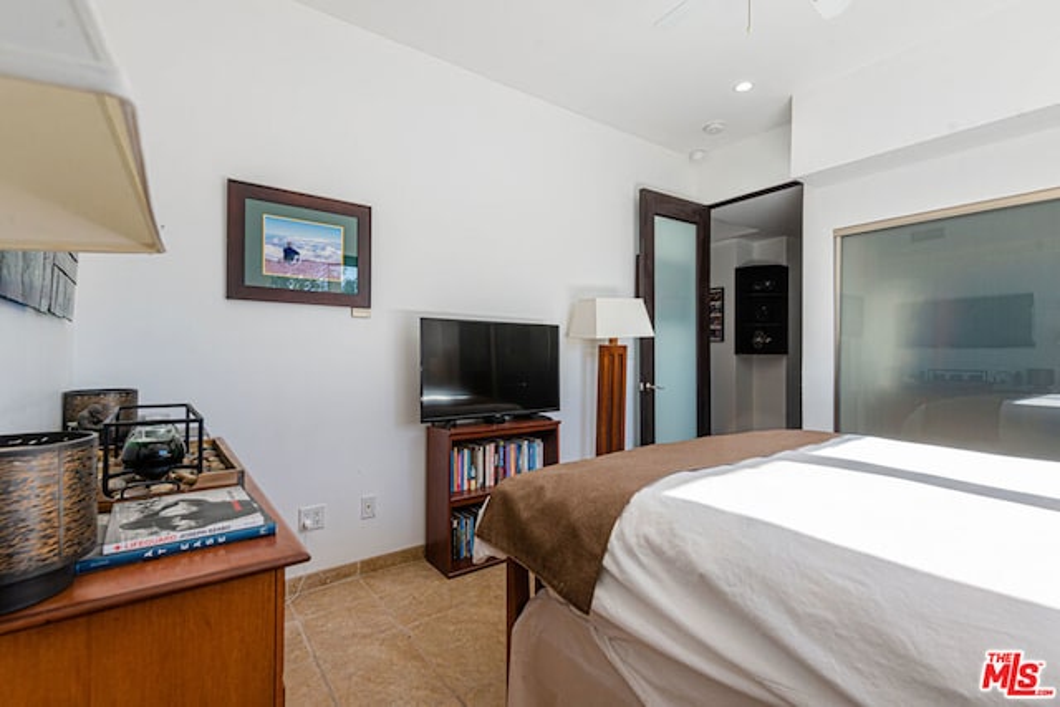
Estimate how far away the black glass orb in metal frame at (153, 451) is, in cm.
114.5
